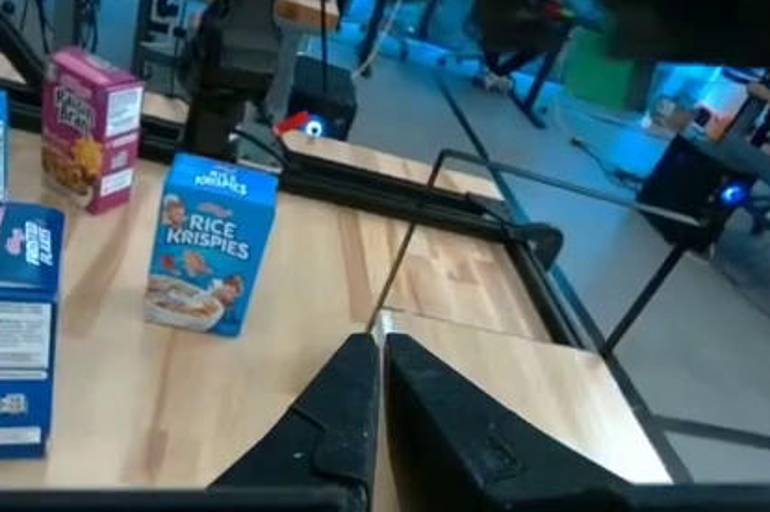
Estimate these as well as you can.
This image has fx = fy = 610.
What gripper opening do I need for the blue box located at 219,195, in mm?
70 mm
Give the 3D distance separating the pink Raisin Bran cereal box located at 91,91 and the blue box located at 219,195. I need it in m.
0.175 m
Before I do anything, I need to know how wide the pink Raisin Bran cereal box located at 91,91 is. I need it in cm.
8.4 cm
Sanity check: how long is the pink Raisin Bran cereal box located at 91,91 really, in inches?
5.0 in
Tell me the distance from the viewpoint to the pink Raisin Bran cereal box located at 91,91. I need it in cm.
47.7 cm
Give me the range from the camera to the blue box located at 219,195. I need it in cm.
38.8 cm
